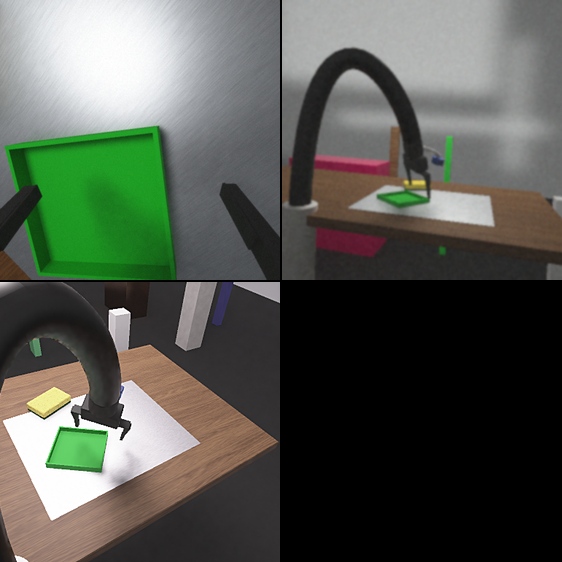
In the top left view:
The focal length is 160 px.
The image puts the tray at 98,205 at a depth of 14.4 centimetres.
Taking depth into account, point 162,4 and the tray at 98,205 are 16.3 centimetres apart.
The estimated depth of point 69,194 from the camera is 14.8 centimetres.
